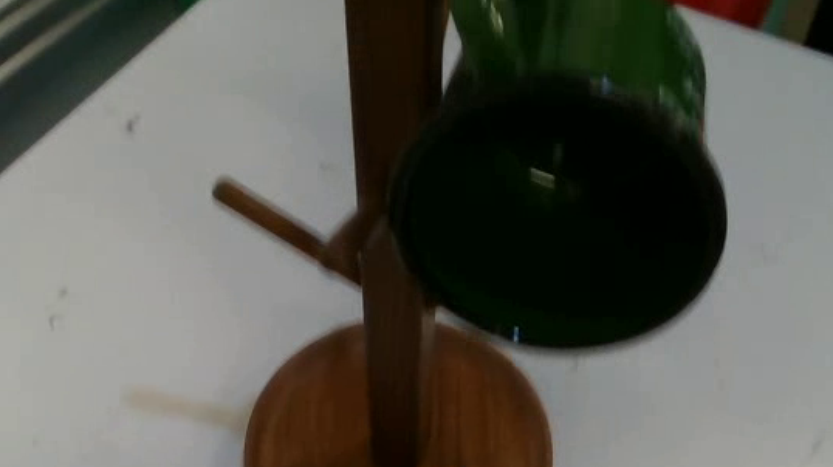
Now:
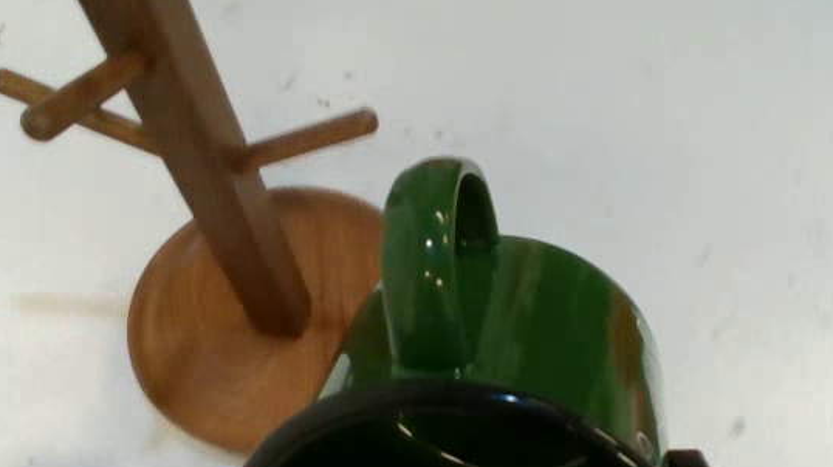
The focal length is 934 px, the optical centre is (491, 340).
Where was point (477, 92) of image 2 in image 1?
hidden
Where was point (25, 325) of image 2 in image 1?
[132, 422]
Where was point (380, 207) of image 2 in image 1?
[497, 352]
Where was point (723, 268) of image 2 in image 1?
out of view
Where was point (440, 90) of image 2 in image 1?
hidden
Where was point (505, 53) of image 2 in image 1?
hidden
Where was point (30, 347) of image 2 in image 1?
[134, 445]
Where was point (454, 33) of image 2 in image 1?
hidden
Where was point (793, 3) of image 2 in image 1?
out of view
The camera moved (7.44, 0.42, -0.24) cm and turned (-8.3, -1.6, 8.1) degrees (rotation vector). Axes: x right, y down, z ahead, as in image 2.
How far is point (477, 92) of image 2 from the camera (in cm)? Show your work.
In image 1: hidden, so can't triangulate
Estimated depth ≈ 54.9 cm
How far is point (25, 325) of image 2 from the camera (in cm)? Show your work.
In image 1: (132, 422)
Lens distortion: small
With the camera's turn undone = (132, 422) rotated by (8.3, 1.6, -8.1) degrees = (169, 334)
Disparity in x = 169 − 25 = 144 px
Pixels from centre = 169 − 491 = -322 px
Depth = (focal length × move right − pixels from centre × move ahead) ÷ disparity = (934 × 7.44 − (-322) × (-0.24)) ÷ 144 = (6948.96 − 77.28) ÷ 144 = 6871.68 ÷ 144 = 47.7 cm
